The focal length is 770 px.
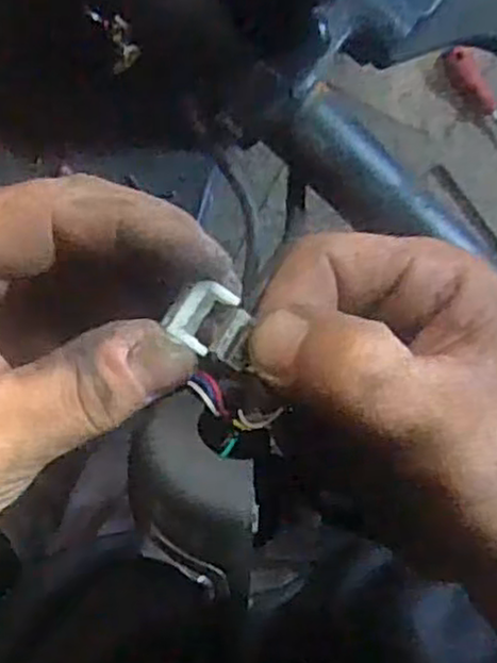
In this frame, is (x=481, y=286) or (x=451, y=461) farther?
(x=481, y=286)

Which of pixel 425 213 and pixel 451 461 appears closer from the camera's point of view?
pixel 451 461

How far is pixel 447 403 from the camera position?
174 millimetres

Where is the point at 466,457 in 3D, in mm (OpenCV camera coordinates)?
(48, 28, 174)

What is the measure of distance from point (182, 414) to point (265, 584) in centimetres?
5.8

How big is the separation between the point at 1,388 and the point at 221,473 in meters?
0.056

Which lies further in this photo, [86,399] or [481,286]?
[481,286]

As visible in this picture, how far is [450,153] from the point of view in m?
1.181

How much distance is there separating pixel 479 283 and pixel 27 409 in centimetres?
11.8

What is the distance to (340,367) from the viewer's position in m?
0.173

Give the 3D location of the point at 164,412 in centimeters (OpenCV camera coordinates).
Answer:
(-2.1, 2.1, 19.1)

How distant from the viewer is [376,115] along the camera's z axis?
3.902 ft

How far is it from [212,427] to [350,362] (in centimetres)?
4.9

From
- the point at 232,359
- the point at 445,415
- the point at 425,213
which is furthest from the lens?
the point at 425,213

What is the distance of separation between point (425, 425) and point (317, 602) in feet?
0.413

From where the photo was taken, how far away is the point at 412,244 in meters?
0.211

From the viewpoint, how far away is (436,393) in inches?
6.88

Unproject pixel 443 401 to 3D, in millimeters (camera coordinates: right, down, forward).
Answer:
(42, 16, 174)

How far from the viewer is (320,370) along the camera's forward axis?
17.6cm

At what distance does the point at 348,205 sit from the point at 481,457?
0.297 ft

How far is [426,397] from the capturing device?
0.569 feet

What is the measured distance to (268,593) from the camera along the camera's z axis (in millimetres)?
212

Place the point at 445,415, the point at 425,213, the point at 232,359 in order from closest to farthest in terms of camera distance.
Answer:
the point at 445,415, the point at 232,359, the point at 425,213
